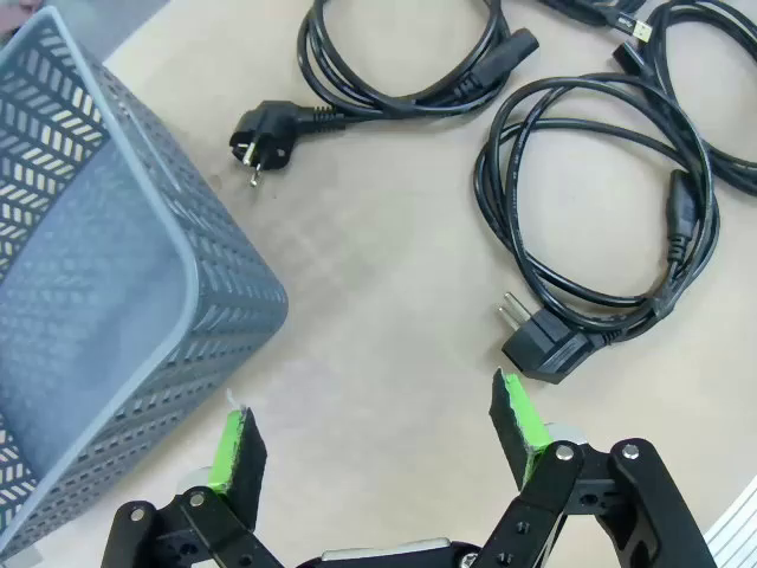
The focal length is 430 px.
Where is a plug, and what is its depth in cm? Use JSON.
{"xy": [545, 349], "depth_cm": 20.0}
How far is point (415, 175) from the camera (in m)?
0.246
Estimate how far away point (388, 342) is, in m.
0.240
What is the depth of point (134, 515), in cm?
8.0
